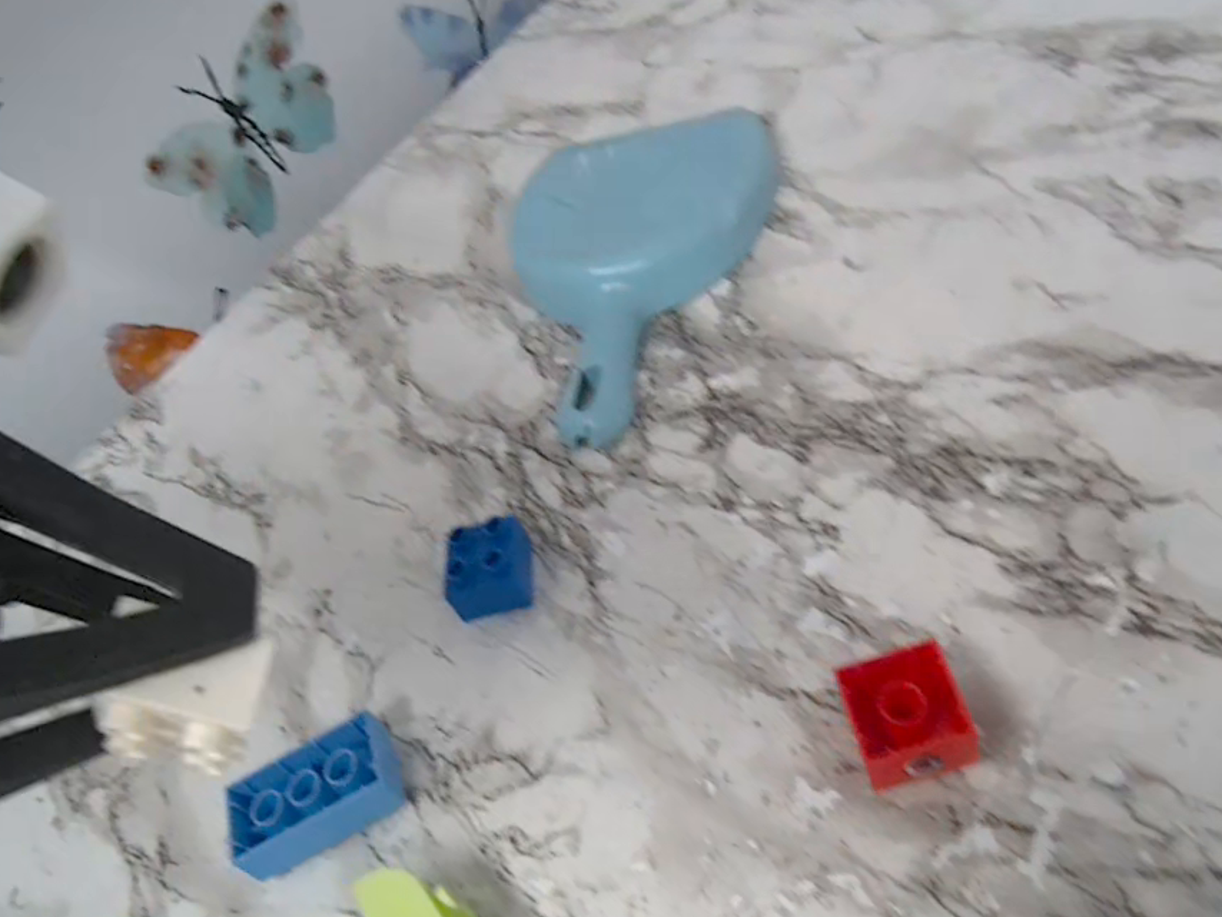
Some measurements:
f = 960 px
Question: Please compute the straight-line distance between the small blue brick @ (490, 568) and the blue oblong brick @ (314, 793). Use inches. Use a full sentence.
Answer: The 3D distance between the small blue brick @ (490, 568) and the blue oblong brick @ (314, 793) comes to 4.1 inches.

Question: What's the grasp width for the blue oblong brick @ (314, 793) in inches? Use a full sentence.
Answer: The blue oblong brick @ (314, 793) is roughly 1.6 inches across.

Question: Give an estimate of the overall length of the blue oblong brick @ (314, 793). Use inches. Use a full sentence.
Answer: In the real world, the longest dimension of the blue oblong brick @ (314, 793) is about 2.8 inches.

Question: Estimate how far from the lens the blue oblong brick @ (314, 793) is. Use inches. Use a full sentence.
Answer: The distance from the camera to the blue oblong brick @ (314, 793) is 13.9 inches.

